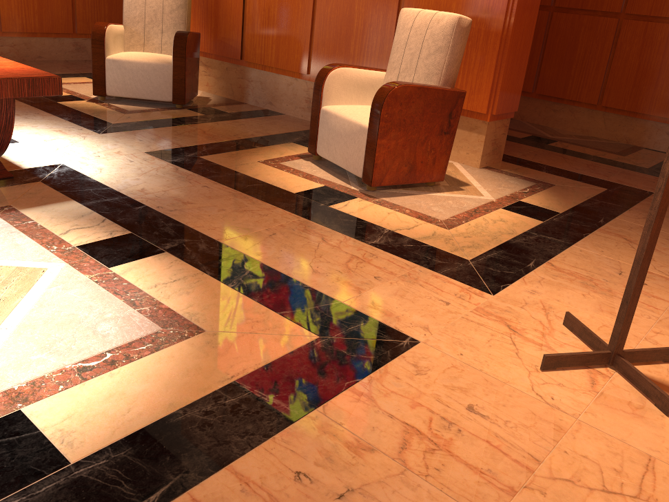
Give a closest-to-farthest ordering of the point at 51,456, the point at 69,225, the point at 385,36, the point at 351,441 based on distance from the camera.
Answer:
the point at 51,456 → the point at 351,441 → the point at 69,225 → the point at 385,36

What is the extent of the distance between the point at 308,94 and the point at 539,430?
150 inches

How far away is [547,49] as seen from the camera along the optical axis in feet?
18.7

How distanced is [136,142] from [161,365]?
2.46 m

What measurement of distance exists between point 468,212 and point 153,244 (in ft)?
5.35

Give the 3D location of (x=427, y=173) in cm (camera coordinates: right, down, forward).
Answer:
(53, -44, 346)

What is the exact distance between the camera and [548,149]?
16.1 feet

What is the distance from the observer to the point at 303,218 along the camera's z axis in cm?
286

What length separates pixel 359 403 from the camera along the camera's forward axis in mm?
1628

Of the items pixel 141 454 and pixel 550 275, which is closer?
pixel 141 454

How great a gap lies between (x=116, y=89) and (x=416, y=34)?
256 cm

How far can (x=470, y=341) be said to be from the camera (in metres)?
1.98

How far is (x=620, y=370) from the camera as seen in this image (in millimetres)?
1889

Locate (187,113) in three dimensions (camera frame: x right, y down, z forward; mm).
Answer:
(-1152, -1076, 4741)

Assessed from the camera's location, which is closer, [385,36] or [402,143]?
[402,143]

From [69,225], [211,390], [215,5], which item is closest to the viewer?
[211,390]

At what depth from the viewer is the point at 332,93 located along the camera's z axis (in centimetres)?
365

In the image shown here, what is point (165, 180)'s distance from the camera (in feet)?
10.4

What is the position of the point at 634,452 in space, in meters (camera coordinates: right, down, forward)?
(0.76, 0.51, 1.56)

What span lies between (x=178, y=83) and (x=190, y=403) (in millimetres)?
3758

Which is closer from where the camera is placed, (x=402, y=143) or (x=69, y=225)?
(x=69, y=225)

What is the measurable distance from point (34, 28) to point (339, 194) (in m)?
4.86

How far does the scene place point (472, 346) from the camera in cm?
195
